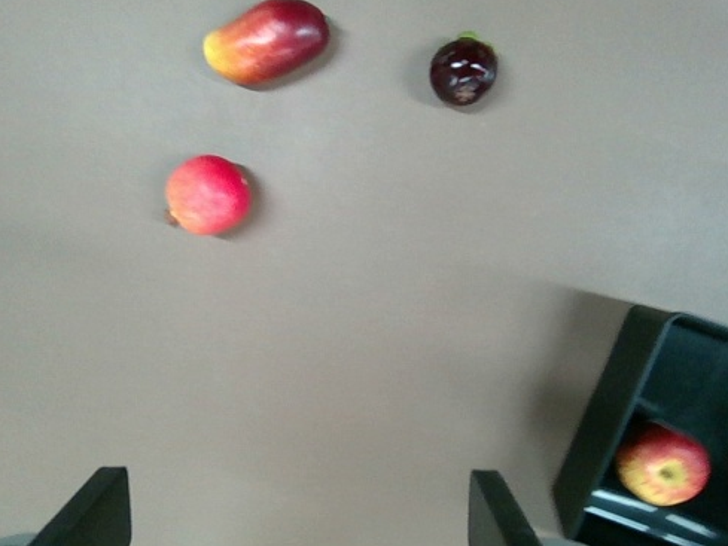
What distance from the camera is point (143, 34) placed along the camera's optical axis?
1.935 ft

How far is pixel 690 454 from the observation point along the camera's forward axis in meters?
0.529

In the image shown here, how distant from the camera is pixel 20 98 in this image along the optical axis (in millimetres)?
610

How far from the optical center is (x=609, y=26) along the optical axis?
21.66 inches

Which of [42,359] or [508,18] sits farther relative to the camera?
[42,359]

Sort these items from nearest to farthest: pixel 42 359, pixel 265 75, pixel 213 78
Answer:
pixel 265 75 → pixel 213 78 → pixel 42 359

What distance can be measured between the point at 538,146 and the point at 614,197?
8.8 centimetres

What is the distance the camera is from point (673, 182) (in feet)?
1.842

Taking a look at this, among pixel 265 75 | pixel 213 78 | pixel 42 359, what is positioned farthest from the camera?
pixel 42 359

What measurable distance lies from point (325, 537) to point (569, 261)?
1.311ft

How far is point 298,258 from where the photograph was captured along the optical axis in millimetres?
602

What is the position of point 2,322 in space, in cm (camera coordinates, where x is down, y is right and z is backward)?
(5.7, -42.1, -64.5)

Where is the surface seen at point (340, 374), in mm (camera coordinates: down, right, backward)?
(108, -26, -614)

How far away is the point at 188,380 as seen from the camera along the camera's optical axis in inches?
24.87

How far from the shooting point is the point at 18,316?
64.2 cm

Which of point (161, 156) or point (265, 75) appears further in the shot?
point (161, 156)

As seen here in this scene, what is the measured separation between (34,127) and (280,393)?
0.397 meters

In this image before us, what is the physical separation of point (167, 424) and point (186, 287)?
161mm

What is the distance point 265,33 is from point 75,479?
0.547 meters

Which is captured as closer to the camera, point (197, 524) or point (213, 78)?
point (213, 78)

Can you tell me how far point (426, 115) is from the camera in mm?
573

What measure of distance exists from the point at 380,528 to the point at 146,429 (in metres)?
0.287

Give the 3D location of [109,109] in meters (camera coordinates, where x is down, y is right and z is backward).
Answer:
(-0.175, -0.272, -0.603)
